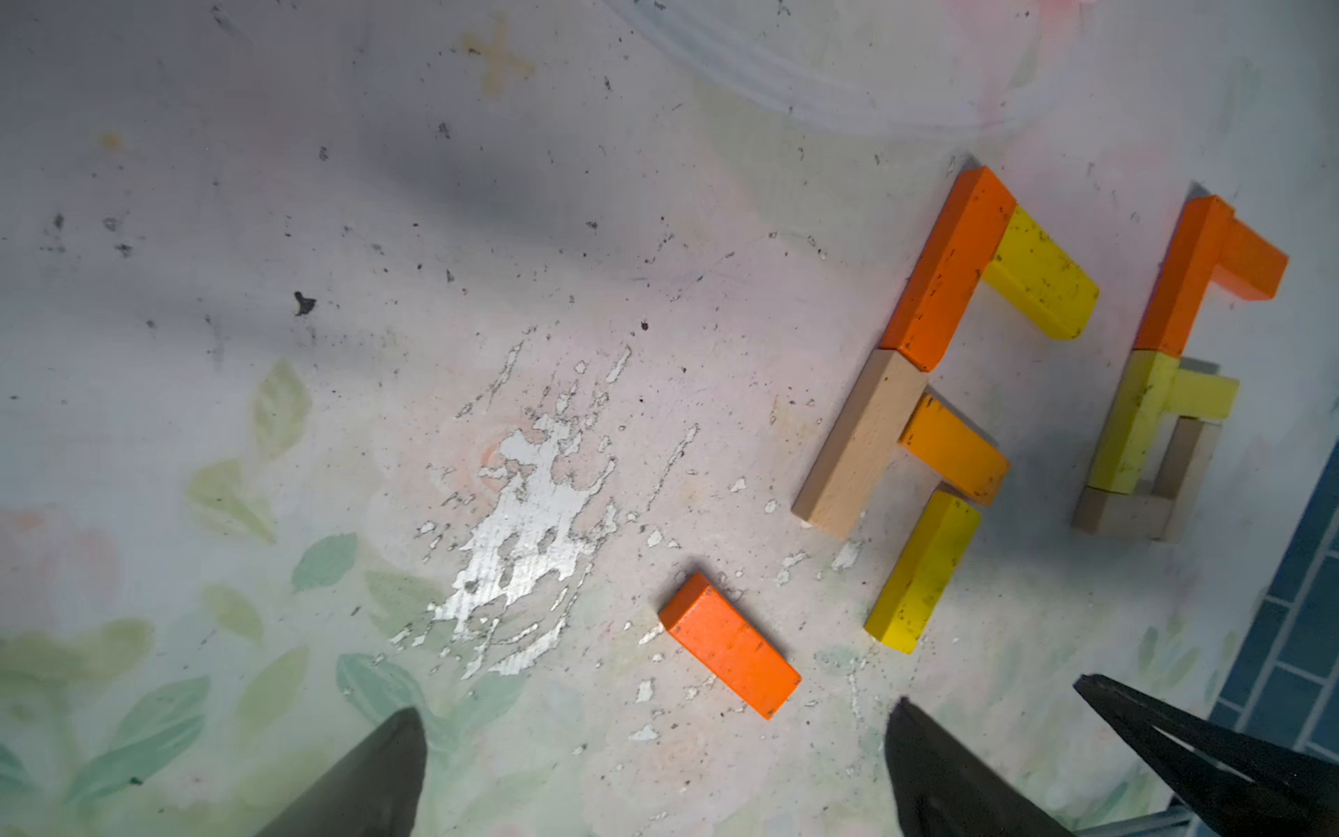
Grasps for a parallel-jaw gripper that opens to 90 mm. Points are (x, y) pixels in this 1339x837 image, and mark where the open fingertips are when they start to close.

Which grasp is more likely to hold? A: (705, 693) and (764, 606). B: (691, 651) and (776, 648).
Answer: A

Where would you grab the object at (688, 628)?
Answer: [[696, 684], [764, 605]]

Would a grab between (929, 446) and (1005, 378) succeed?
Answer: No

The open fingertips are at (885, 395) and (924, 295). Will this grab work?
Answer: No

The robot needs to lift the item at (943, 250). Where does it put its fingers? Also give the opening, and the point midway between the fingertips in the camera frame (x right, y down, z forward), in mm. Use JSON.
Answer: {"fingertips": [[900, 467], [932, 386]], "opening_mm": 44, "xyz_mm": [142, -9, 255]}

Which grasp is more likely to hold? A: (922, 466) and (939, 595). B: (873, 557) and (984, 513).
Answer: B

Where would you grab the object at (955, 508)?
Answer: [[874, 553], [949, 590]]

